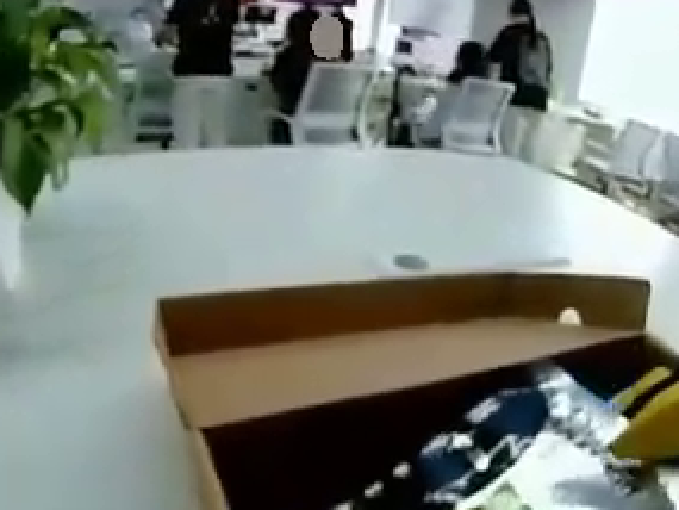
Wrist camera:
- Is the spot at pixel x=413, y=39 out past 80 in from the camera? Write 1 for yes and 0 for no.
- 1
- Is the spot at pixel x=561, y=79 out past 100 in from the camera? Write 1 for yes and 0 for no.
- 1
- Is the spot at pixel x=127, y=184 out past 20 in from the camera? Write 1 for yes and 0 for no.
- 1
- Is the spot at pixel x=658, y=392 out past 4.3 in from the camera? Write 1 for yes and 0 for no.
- 1
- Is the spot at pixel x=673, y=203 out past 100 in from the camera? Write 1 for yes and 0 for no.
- 1
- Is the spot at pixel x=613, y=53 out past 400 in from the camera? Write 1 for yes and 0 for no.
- 0
